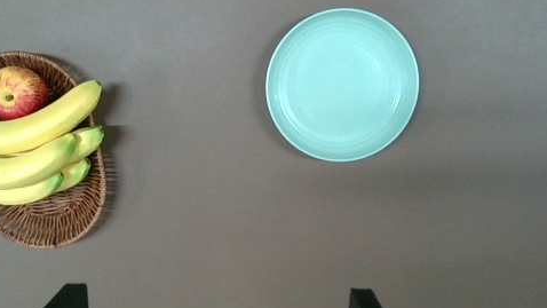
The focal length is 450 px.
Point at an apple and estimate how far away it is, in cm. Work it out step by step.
Pixel: (16, 92)
Endpoints: (5, 66), (23, 115)
Size in the image = √((23 - 5)² + (115 - 66)²) = 52 px
Physical size ≈ 6.5 cm
Depth = focal length × physical size / size in the image = 450 × 6.5 / 52 = 56.2 cm
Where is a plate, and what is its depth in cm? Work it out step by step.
Pixel: (341, 72)
Endpoints: (266, 84), (418, 84)
Size in the image = 418 - 266 = 152 px
Physical size ≈ 19.8 cm
Depth = focal length × physical size / size in the image = 450 × 19.8 / 152 = 58.6 cm
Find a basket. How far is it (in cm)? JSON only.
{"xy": [54, 221], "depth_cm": 65.1}
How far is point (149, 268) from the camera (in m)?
0.671
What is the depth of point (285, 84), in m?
0.597
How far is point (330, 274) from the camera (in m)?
0.655
